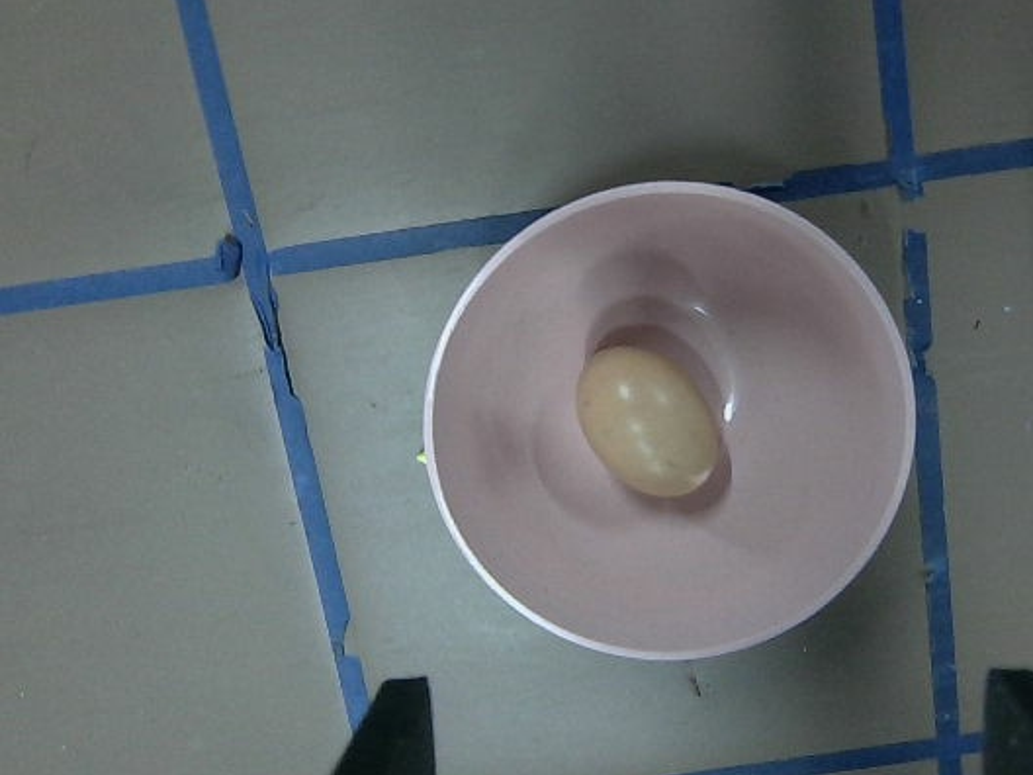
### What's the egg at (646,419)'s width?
That'd be about 4.1 centimetres.

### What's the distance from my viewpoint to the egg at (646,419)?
It's about 30.7 centimetres away.

